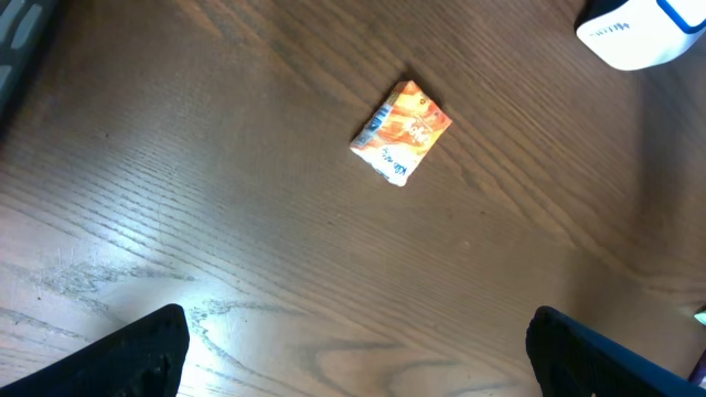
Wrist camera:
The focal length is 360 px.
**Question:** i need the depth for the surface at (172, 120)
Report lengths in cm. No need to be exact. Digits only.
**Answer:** 26

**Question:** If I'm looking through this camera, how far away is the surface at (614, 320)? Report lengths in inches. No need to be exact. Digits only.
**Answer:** 19

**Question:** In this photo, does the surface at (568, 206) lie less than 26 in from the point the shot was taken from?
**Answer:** Yes.

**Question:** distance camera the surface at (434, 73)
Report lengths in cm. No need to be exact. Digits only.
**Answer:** 32

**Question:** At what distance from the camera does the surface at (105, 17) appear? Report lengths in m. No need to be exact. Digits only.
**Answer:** 0.24

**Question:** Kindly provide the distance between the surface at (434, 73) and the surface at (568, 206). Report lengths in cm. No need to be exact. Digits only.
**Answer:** 23

